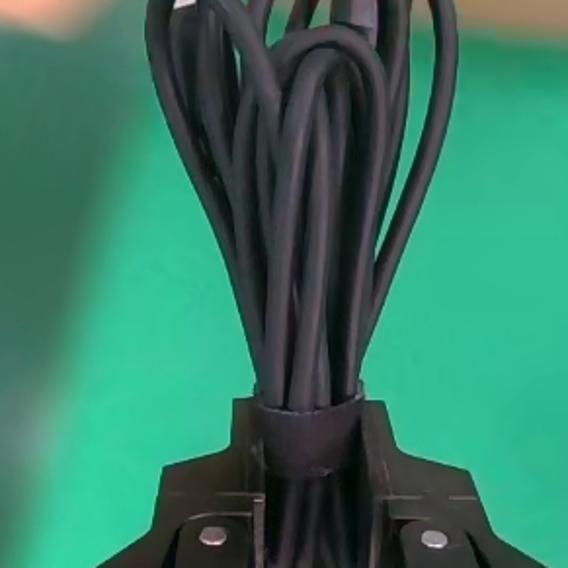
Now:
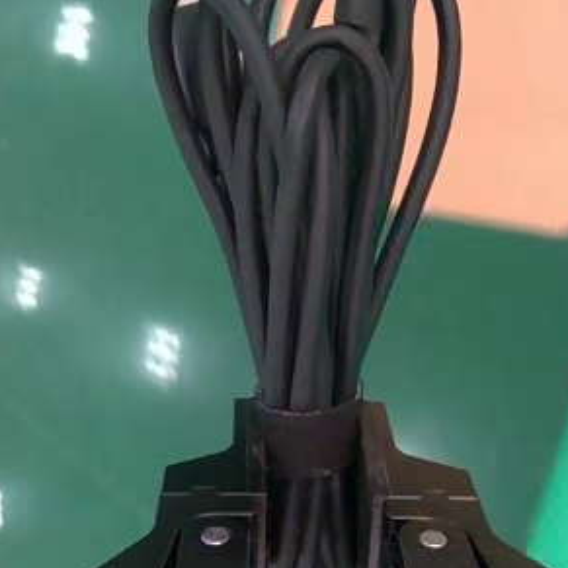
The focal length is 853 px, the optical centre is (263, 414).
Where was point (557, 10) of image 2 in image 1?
out of view
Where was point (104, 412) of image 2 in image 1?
out of view
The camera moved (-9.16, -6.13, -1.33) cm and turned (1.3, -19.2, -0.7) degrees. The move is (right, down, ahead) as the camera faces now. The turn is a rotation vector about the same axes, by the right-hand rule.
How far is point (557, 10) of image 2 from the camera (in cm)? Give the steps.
Match in image 1: out of view, so can't triangulate
Estimated depth ≈ 38.1 cm
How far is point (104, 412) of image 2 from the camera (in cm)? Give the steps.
Match in image 1: out of view, so can't triangulate
Estimated depth ≈ 70.7 cm
